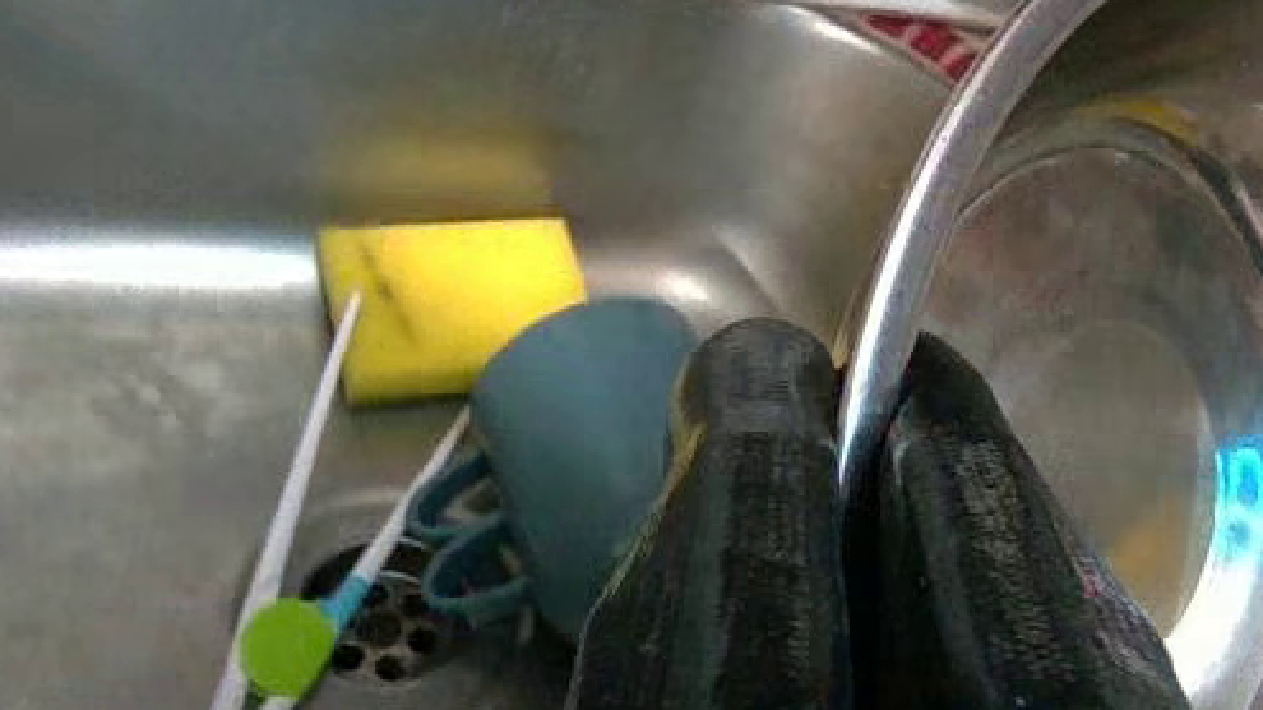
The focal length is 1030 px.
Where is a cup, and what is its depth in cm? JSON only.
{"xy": [570, 402], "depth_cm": 31.7}
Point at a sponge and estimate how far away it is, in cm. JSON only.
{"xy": [450, 287], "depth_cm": 37.3}
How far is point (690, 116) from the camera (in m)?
0.401
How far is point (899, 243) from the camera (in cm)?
8.5
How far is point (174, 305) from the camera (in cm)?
35.2
